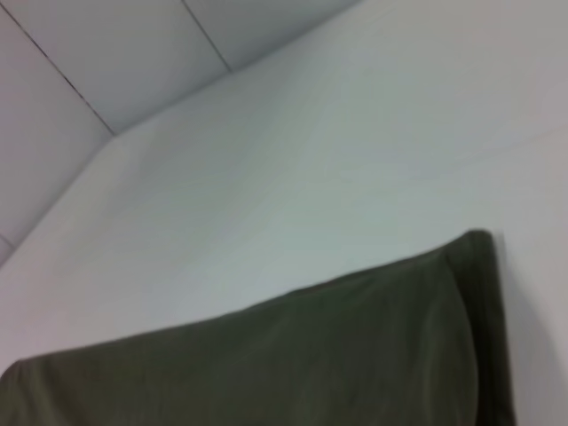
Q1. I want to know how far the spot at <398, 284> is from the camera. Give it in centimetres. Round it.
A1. 35 centimetres.

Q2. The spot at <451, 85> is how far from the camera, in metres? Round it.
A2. 0.52 metres.

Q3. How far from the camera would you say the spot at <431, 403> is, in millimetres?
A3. 276 millimetres.

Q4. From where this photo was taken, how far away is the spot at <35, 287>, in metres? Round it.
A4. 0.80 metres.

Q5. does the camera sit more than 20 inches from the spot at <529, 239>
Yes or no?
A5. No.

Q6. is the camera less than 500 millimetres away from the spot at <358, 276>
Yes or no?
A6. Yes.

